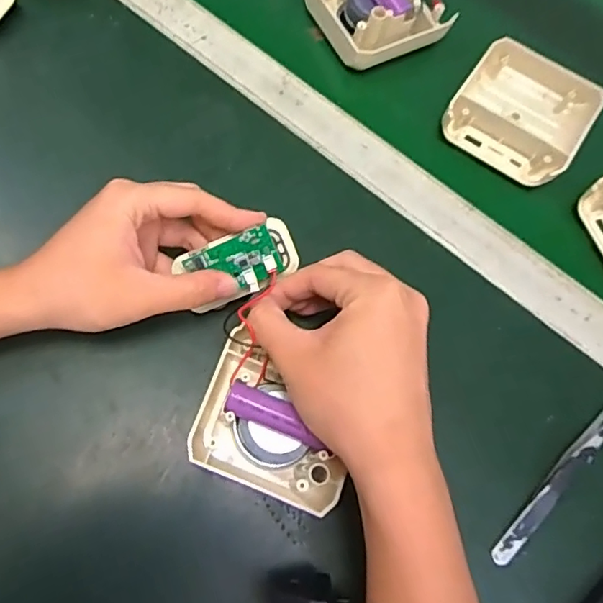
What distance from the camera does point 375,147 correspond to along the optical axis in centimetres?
42.7

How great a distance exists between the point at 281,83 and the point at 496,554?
0.353 metres

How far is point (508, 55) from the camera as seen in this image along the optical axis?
1.487ft

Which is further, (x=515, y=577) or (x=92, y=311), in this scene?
(x=515, y=577)

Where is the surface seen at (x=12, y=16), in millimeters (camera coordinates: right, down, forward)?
(-231, -228, 398)

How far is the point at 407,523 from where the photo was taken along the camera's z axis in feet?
0.834

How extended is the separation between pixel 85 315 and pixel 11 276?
1.89 inches

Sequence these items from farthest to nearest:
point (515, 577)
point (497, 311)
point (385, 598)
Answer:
1. point (497, 311)
2. point (515, 577)
3. point (385, 598)

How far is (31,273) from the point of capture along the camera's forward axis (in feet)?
0.926

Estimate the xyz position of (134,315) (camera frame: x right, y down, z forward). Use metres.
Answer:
(-0.097, 0.008, 0.297)

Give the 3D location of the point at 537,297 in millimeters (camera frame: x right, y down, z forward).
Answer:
(155, -3, 407)

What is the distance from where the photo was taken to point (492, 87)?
463mm

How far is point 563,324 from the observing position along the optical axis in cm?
40.4

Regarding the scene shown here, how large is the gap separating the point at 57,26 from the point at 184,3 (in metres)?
0.104

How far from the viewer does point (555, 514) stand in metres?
0.355

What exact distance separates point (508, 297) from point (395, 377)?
0.559 ft

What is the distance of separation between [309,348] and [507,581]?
18.7 centimetres

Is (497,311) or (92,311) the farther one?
(497,311)

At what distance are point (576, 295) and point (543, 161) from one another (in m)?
0.098

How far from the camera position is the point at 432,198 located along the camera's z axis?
417 mm

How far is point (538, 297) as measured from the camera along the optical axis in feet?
1.336

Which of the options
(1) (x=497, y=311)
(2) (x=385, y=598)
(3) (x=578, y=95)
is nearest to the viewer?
(2) (x=385, y=598)

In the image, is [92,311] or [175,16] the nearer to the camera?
[92,311]
